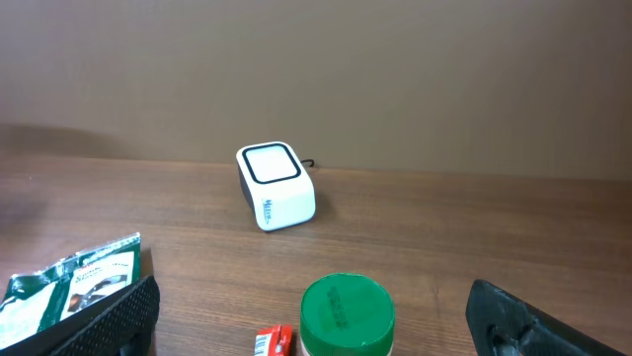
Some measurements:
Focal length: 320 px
Prompt: how should u move the fingers to reach the red packet located at (273, 340) (side, height, depth)
A rough figure will do.
Response: left: 1 inch, then down: 7 inches, then forward: 5 inches

Prompt: How much approach distance remains between the fingertips and the pale green packet located at (51, 293)? A rough figure will do.
Response: approx. 7 inches

Prompt: Estimate how far the pale green packet located at (51, 293) sits to the left or right of the gripper tips. A rough figure will do.
Response: left: 11 inches

